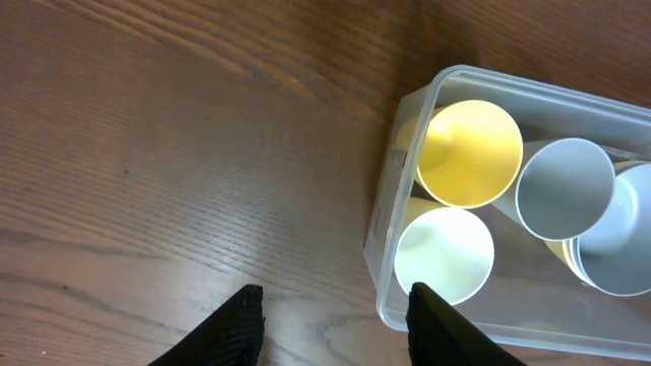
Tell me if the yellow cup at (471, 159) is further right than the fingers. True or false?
True.
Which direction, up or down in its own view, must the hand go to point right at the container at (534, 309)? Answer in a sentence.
Going by the hand-eye camera, the hand must shift toward the container down.
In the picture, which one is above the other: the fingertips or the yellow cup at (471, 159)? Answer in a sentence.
The yellow cup at (471, 159) appears above the fingertips in the picture.
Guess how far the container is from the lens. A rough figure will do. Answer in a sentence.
Along the camera's viewing axis, the container is 14 in out.
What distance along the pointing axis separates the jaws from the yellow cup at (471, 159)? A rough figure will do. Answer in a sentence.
The remaining forward travel before the fingers are even with the yellow cup at (471, 159) is 7 in.
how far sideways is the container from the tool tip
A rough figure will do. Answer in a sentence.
Relative to the jaws, the side-to-side position of the container is 9 in right.
